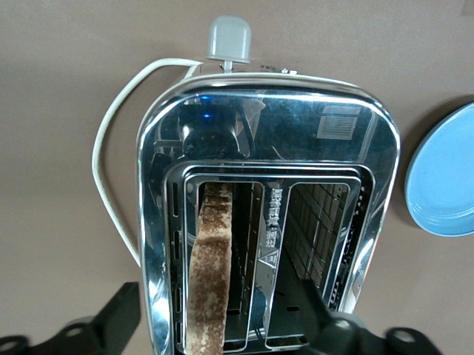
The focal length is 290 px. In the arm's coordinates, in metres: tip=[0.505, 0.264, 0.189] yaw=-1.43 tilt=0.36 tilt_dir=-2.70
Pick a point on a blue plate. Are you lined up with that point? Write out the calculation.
Blue plate: at (440, 177)
Going straight down, the gripper lands at: (221, 289)
Gap right in the image ≈ 0.307 m
Gap up in the image ≈ -0.035 m, ignoring height (the point only appears above the landing spot because of the viewpoint)
Image right, in the arm's axes = (cos(yaw), sin(yaw)) = (cos(-1.43), sin(-1.43)) = (0.140, -0.990)
Image up, in the arm's axes = (-sin(yaw), cos(yaw)) = (0.990, 0.140)
Move = gap right * image right + gap up * image up = 0.307 * (0.140, -0.990) + (-0.035) * (0.990, 0.140) = (0.008, -0.309) m
New position = tip + move = (0.505, 0.264) + (0.008, -0.309) = (0.513, -0.045) m
Distance to move = sqrt(0.008^2 + (-0.309)^2) = 0.309 m
Lined up (within 0.02 m)? 0.309 >= 0.02, so no
